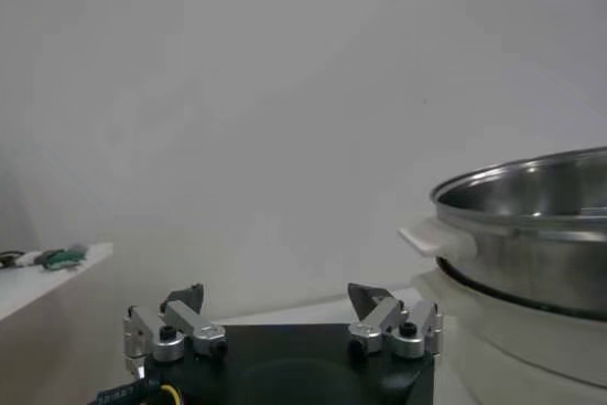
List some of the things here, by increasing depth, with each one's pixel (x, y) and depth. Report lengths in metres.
stainless steel pot: [533, 232], 0.257 m
white electric cooker: [502, 352], 0.314 m

